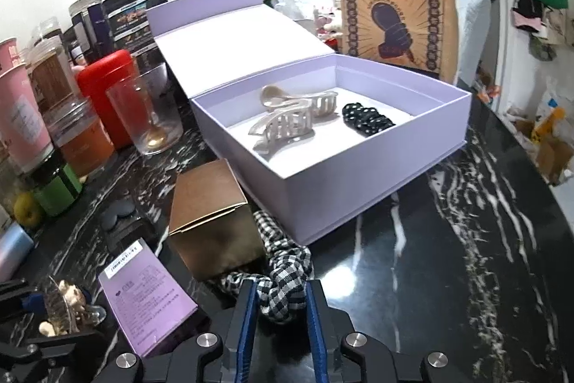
[INFO] the gold box at (215, 236) width: 4 centimeters
[INFO] the paper bag or the lilac box at (224, 44) farther away: the lilac box
[INFO] depth of the purple box at (156, 315): 14 centimeters
